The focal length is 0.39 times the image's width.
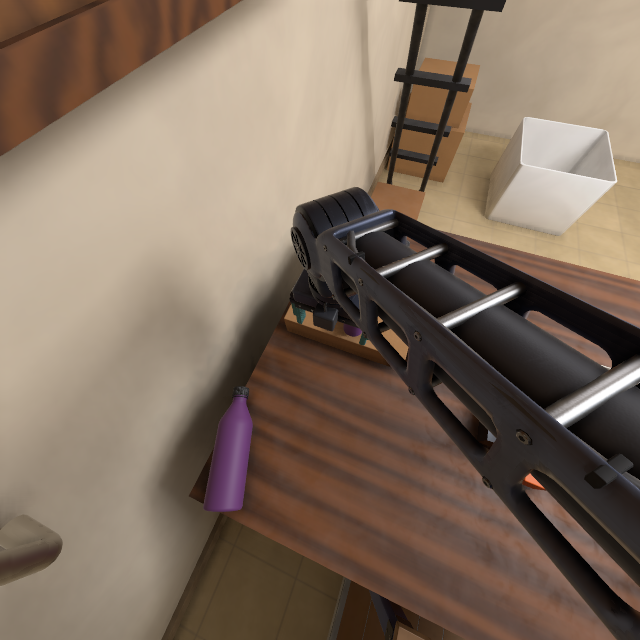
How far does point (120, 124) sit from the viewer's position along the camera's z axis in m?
0.321

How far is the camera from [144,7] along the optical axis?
0.236m

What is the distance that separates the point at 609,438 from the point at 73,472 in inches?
23.93

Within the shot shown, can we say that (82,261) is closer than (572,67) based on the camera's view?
Yes

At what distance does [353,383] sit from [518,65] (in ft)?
10.284

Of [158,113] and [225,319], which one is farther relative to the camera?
[225,319]

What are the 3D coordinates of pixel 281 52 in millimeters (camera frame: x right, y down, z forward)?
(-80, -559, 562)

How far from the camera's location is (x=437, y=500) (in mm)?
501

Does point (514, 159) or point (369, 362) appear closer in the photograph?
point (369, 362)

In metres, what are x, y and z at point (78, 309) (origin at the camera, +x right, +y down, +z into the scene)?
(-0.308, -0.013, 0.343)

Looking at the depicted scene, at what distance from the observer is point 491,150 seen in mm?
2532

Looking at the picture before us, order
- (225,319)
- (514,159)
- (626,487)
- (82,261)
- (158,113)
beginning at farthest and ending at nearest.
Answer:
1. (514,159)
2. (225,319)
3. (158,113)
4. (82,261)
5. (626,487)

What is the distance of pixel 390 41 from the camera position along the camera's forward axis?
1.337 metres

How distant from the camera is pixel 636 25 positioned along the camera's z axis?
1.840 metres

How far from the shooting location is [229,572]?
1.152 meters

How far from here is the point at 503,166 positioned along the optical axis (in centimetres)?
206.3

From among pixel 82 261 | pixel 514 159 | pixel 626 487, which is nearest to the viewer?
pixel 626 487

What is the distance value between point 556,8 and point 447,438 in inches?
123.27

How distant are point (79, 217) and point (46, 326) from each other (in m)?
0.133

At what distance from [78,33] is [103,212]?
0.179 m

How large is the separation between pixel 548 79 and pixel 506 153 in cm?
78.5

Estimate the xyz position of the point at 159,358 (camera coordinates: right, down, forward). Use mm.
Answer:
(-305, 73, 511)

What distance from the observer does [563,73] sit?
2139 millimetres
